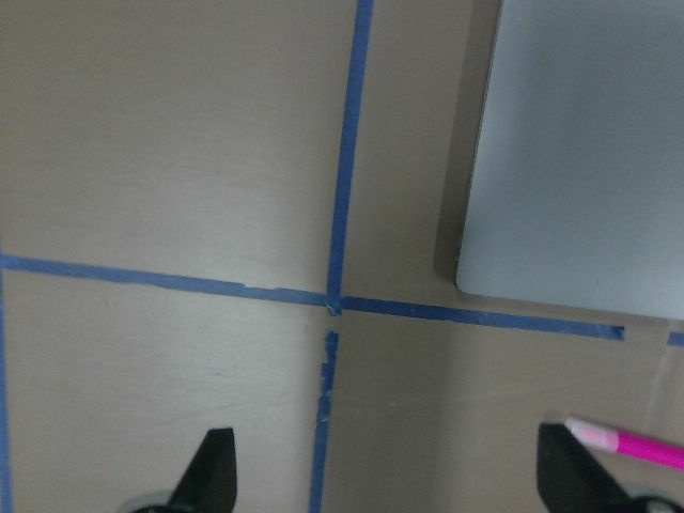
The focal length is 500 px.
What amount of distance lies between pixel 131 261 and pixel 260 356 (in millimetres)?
112

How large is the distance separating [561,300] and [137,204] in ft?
0.971

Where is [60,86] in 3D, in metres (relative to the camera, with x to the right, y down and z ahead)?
(-0.186, -0.113, 0.322)

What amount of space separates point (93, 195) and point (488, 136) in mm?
266

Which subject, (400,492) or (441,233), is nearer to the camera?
(441,233)

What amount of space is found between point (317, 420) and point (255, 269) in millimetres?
122

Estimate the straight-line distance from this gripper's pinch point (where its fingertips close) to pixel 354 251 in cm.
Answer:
19.2

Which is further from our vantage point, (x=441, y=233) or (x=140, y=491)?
(x=140, y=491)

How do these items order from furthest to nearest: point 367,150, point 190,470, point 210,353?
1. point 210,353
2. point 367,150
3. point 190,470

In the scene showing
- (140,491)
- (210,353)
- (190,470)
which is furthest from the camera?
(140,491)

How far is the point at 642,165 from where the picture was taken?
31.9cm

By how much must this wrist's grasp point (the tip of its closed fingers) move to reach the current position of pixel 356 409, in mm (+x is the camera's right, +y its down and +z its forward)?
(-4, 54, 206)

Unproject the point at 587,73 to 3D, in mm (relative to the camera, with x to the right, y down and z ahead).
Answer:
(151, -115, 308)

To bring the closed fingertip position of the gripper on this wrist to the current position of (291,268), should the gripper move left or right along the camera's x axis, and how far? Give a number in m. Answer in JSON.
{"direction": "left", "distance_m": 0.050}

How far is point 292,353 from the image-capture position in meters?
0.358

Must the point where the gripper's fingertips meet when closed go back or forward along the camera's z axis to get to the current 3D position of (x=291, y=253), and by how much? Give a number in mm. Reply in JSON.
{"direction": "forward", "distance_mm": 183}

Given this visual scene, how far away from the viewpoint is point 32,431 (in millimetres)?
373

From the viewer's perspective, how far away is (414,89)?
0.320m

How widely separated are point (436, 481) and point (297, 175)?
0.251 meters

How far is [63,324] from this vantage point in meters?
0.355

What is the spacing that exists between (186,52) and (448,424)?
315 millimetres

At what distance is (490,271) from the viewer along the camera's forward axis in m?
0.334

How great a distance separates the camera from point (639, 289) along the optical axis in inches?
13.21

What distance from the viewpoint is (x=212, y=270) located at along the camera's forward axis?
0.346m

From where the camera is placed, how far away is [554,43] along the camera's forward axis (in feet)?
1.000

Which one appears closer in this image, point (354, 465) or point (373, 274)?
point (373, 274)

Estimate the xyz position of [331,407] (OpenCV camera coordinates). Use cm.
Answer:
(-1.0, 11.0, 36.6)
